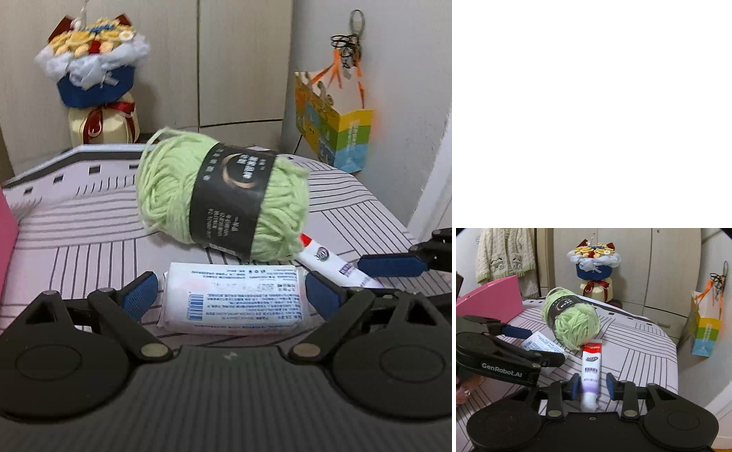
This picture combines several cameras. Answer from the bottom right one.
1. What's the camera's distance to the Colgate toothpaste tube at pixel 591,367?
Roughly 15.6 cm.
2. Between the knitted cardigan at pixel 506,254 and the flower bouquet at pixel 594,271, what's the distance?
Roughly 81.4 cm.
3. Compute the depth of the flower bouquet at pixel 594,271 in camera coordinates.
Roughly 56.0 cm.
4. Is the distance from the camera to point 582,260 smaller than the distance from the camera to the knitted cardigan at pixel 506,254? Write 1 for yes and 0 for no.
1
